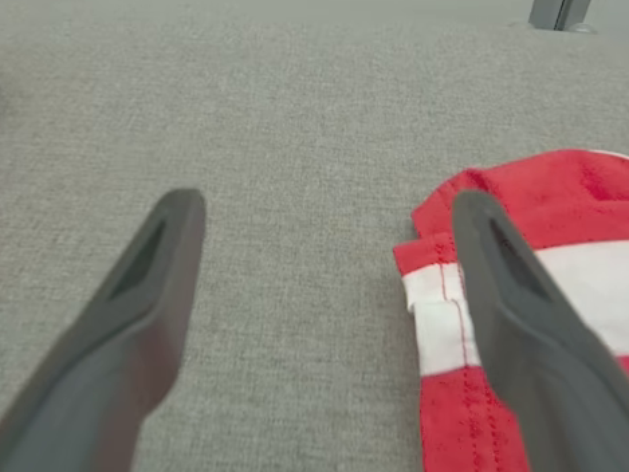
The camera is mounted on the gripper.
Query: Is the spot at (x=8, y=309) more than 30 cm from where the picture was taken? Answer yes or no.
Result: No
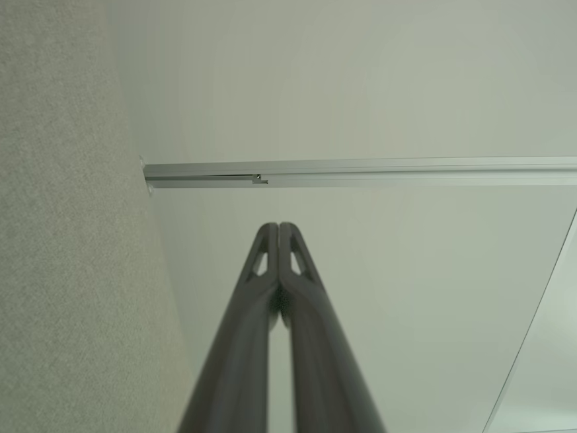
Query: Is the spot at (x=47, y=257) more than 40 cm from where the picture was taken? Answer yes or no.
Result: No
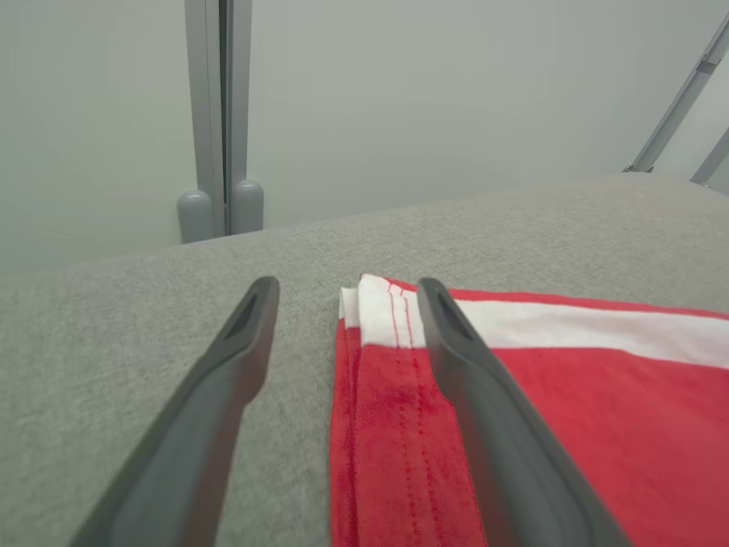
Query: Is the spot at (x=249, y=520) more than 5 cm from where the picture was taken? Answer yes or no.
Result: Yes
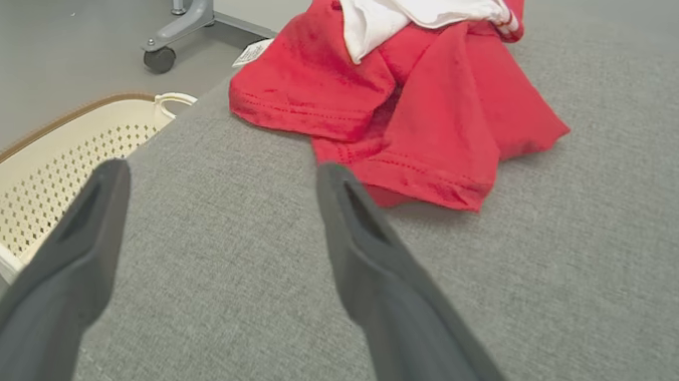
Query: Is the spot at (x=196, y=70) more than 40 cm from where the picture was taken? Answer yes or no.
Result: Yes
